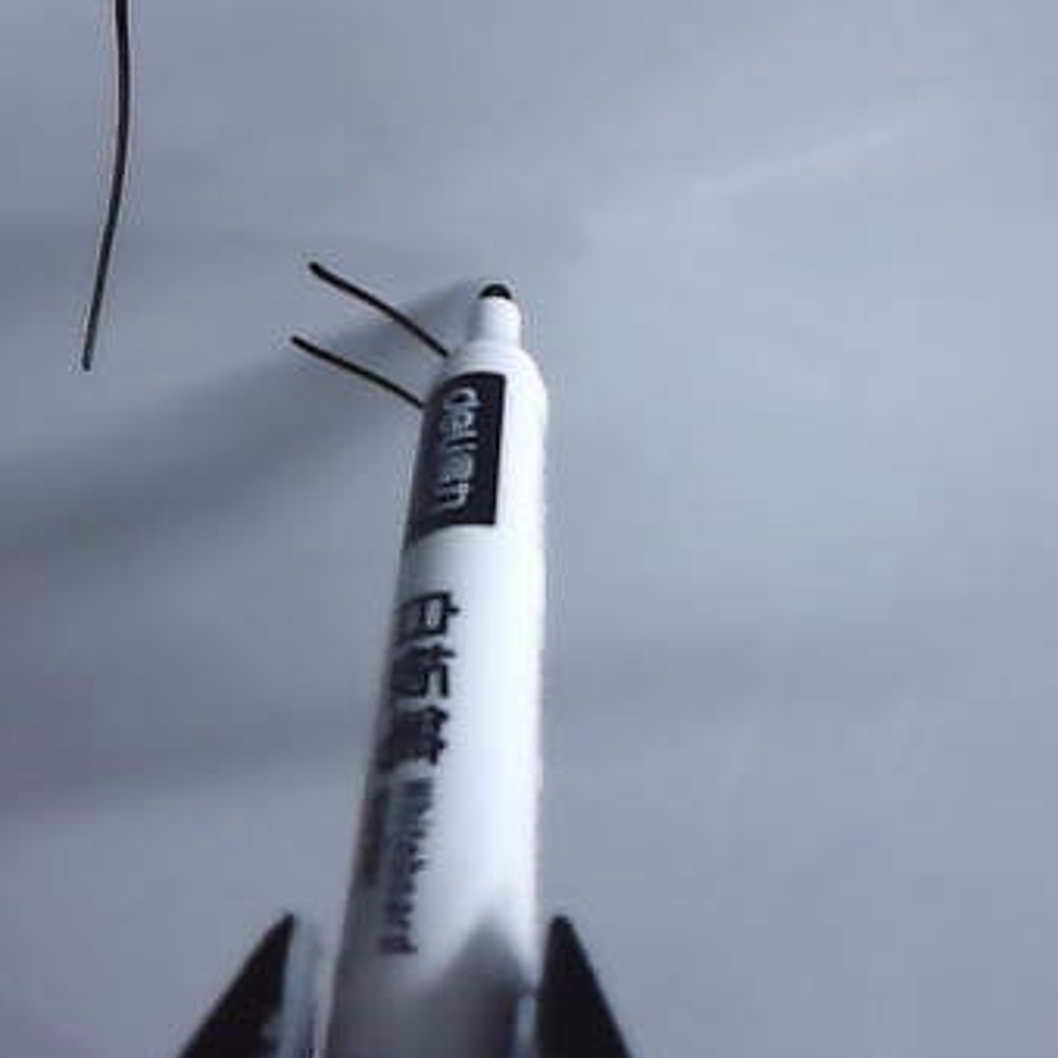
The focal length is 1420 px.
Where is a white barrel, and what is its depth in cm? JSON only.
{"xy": [435, 969], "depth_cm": 9.7}
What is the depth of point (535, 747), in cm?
12.3
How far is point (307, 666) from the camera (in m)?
0.26
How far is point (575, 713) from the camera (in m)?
0.23
